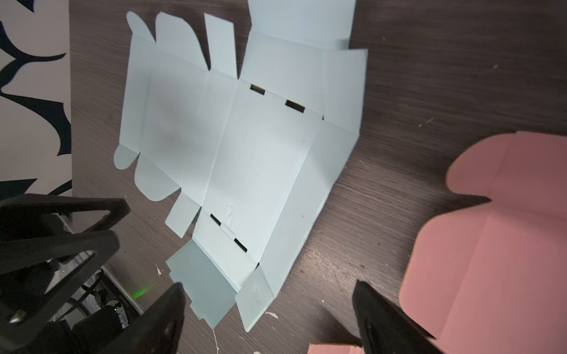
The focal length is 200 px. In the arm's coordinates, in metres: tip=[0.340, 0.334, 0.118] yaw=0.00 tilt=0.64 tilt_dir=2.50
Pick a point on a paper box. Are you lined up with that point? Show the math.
Paper box: at (251, 142)
Going straight down, the gripper lands at: (324, 228)
Offset right in the picture ≈ -0.076 m
Offset up in the picture ≈ 0.074 m
Picture right, in the arm's axes = (cos(yaw), sin(yaw)) = (cos(0.00), sin(0.00)) = (1.000, 0.000)
Picture up, in the arm's axes = (-sin(yaw), cos(yaw)) = (0.000, 1.000)
Move = offset right * picture right + offset up * picture up = -0.076 * (1.000, 0.000) + 0.074 * (0.000, 1.000) = (-0.076, 0.074) m
New position = tip + move = (0.340, 0.334) + (-0.076, 0.074) = (0.264, 0.408) m
Length of the move = sqrt((-0.076)^2 + 0.074^2) = 0.106 m
Lined up (within 0.02 m)? 0.106 >= 0.02, so no
